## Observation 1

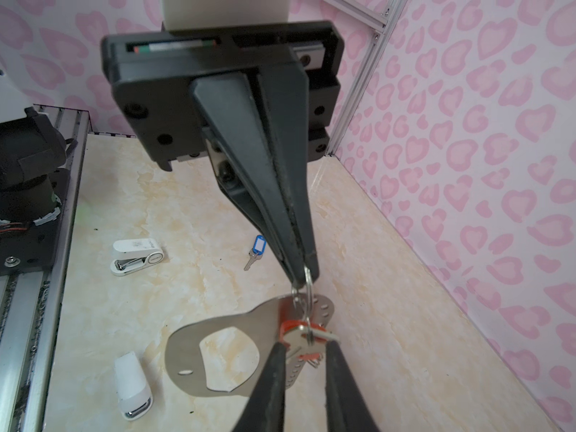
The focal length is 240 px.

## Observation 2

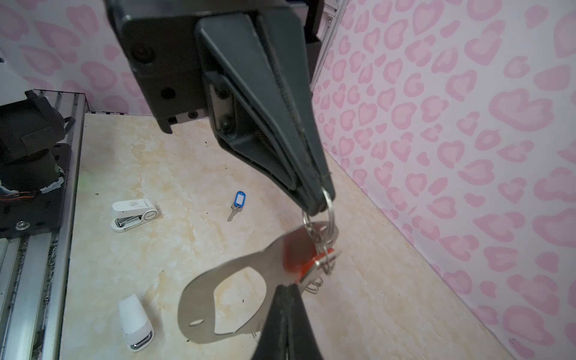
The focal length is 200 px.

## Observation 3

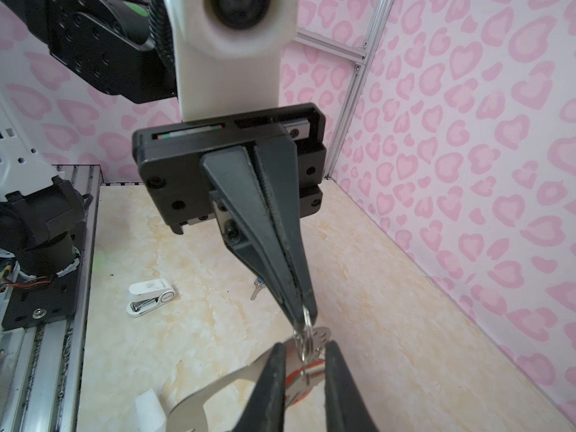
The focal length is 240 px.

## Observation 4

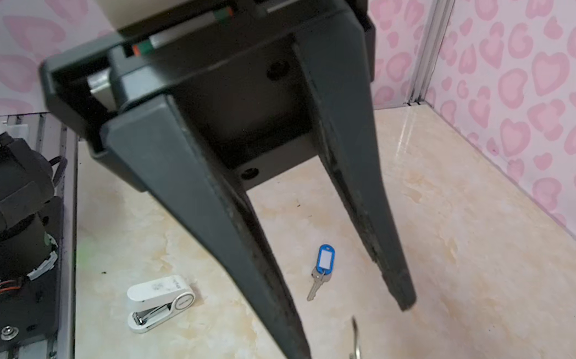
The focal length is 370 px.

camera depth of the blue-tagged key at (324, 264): 487 millimetres
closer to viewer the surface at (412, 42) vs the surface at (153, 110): the surface at (153, 110)
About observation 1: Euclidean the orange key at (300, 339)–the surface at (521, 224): 603 millimetres
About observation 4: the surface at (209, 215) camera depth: 103 millimetres
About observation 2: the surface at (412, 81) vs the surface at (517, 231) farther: the surface at (412, 81)
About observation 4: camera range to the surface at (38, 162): 404 millimetres
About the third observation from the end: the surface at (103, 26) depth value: 488 millimetres
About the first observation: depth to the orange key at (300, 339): 109 millimetres
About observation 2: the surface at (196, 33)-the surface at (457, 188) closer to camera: the surface at (196, 33)
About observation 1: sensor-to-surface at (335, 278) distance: 492 millimetres
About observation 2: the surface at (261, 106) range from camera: 76 millimetres
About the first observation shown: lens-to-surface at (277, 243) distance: 97 millimetres
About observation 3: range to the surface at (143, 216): 559 millimetres
